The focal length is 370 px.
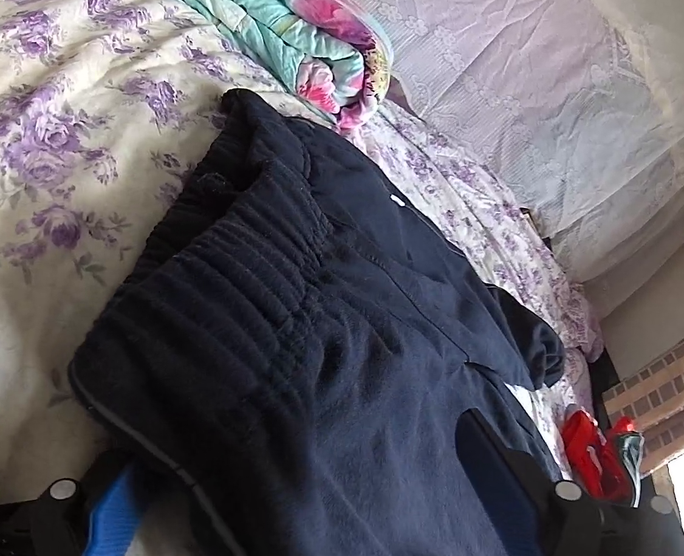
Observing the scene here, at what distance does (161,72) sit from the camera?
20.0 cm

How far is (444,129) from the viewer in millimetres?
777

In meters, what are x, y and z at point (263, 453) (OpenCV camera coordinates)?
(-0.019, 0.043, 0.084)

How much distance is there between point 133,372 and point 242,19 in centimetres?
39.5

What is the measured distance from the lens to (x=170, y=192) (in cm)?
15.6

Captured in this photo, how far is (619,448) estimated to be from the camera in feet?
1.568

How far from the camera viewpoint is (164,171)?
0.158 metres

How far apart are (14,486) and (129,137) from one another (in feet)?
0.500

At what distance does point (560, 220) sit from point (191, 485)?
0.983m

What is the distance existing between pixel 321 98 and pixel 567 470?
0.645m

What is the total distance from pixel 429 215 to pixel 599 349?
794 millimetres

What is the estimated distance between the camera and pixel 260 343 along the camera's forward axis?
10.1cm

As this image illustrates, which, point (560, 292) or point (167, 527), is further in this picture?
point (560, 292)

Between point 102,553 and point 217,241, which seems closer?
point 102,553

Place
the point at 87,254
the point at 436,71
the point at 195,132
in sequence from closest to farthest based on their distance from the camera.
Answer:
the point at 87,254 < the point at 195,132 < the point at 436,71

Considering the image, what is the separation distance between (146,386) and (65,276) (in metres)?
0.050

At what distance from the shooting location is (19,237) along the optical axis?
3.33 inches

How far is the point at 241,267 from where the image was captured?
11.1 centimetres

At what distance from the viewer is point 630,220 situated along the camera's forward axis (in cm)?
81.5

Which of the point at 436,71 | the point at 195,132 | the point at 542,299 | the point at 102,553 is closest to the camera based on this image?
the point at 102,553

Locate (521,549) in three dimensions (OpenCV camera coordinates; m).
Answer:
(0.044, 0.062, 0.063)

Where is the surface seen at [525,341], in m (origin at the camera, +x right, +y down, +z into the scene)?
(0.281, 0.090, 0.514)

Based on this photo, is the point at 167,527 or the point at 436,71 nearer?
the point at 167,527
